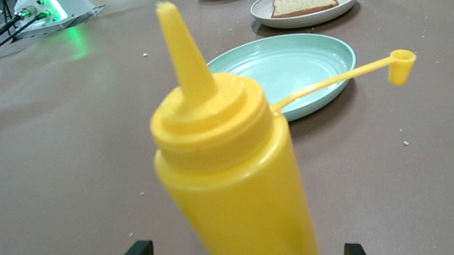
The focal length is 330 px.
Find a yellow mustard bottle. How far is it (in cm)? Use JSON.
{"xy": [225, 159], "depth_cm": 9.4}
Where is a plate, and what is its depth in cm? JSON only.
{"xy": [291, 62], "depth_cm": 43.2}
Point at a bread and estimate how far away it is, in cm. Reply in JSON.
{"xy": [300, 0], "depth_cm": 59.5}
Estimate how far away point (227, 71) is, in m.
0.449
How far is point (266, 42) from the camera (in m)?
0.467
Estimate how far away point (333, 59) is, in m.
0.407
